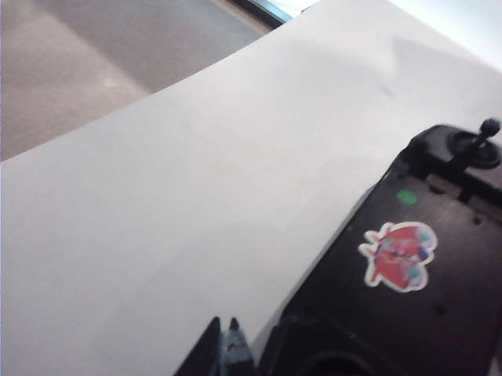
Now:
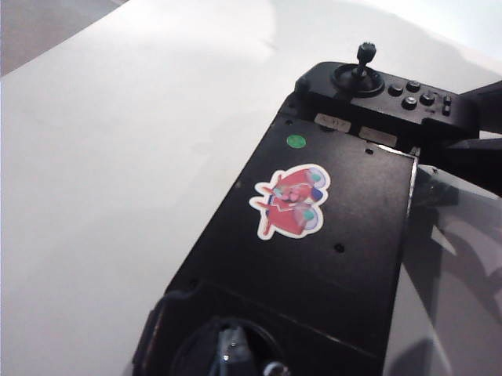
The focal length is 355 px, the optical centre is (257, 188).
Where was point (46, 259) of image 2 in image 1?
[185, 250]
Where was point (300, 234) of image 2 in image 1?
[404, 289]
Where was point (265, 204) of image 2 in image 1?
[373, 252]
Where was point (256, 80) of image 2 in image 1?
[369, 124]
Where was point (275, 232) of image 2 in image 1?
[381, 281]
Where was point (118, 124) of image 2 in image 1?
[249, 145]
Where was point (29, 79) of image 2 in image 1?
[184, 92]
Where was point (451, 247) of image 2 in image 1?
out of view
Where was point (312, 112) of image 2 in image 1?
[424, 171]
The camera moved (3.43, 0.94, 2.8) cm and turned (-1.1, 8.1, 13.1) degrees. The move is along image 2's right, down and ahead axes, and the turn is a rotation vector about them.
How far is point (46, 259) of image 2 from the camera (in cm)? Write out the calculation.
Same point in image 1: (185, 250)
Lens distortion: small
Without the rotation = (185, 250) rotated by (1.1, -8.1, -13.1) degrees = (148, 266)
Disparity in x = 148 − 46 = 102 px
Pixels from centre = 148 − 257 = -109 px
Depth = (focal length × move right − pixels from centre × move ahead) / disparity = (355 × 3.43 − (-109) × 2.8) / 102 = (1217.65 − (-305.2)) / 102 = 1522.85 / 102 = 14.9 cm
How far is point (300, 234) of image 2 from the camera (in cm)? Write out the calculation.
Same point in image 1: (404, 289)
Lens distortion: small
Without the rotation = (404, 289) rotated by (1.1, -8.1, -13.1) degrees = (365, 248)
Disparity in x = 365 − 300 = 65 px
Pixels from centre = 365 − 257 = 108 px
Depth = (focal length × move right − pixels from centre × move ahead) / disparity = (355 × 3.43 − 108 × 2.8) / 65 = (1217.65 − 302.4) / 65 = 915.25 / 65 = 14.1 cm
